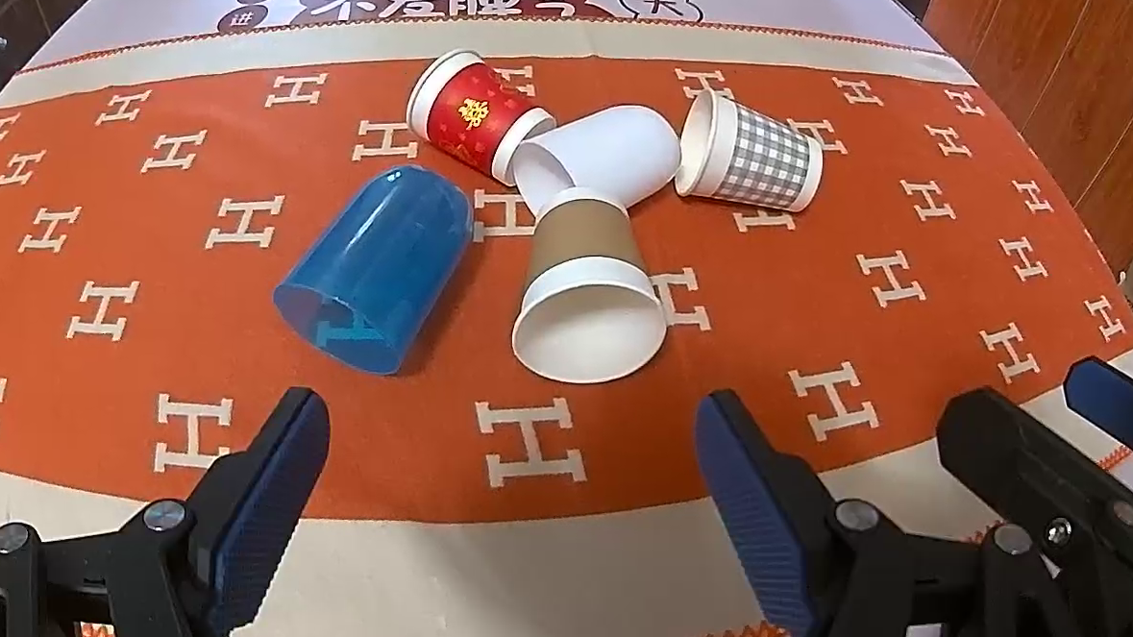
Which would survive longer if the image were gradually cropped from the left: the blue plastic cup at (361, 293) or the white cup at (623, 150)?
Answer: The white cup
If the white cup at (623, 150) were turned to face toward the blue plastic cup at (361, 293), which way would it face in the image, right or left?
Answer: Left
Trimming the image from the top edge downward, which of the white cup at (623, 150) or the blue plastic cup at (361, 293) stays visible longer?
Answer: The blue plastic cup
